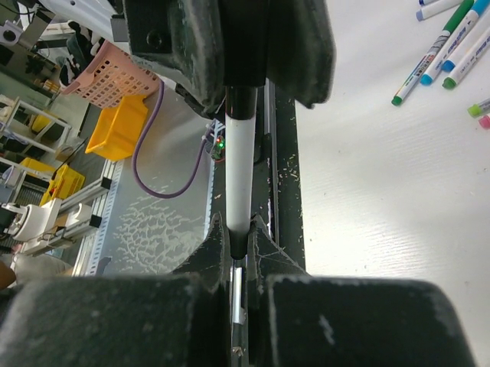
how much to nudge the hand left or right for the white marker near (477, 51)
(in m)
right: 0.247 m
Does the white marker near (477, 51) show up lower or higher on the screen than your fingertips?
higher
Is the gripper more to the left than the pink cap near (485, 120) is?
yep
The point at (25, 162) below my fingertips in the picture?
nope
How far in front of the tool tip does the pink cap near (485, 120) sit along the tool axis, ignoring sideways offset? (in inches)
approximately 5.7 in
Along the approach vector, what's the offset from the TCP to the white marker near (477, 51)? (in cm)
approximately 22.3 cm
